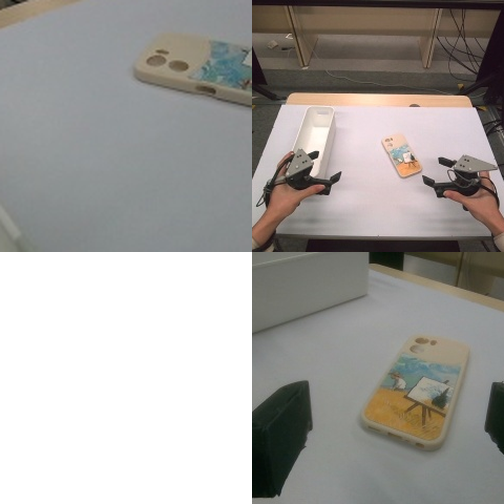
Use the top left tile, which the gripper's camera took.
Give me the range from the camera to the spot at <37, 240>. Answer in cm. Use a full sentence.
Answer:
The distance between the lens and the spot at <37, 240> is 21.6 cm.
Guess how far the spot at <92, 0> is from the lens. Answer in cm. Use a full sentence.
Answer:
The depth of the spot at <92, 0> is 48.0 cm.
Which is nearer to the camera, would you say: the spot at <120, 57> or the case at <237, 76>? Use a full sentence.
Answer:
The spot at <120, 57> and the case at <237, 76> differ in depth, and the closer of them is the case at <237, 76>.
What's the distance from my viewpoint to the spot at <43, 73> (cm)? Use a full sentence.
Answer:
Measured from the camera, the spot at <43, 73> is 35.2 cm away.
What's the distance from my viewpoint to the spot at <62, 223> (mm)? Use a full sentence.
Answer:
Looking through the camera, the spot at <62, 223> is about 225 mm away.
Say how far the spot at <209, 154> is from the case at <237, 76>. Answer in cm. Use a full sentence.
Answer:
The actual distance between the spot at <209, 154> and the case at <237, 76> is close to 8.6 cm.
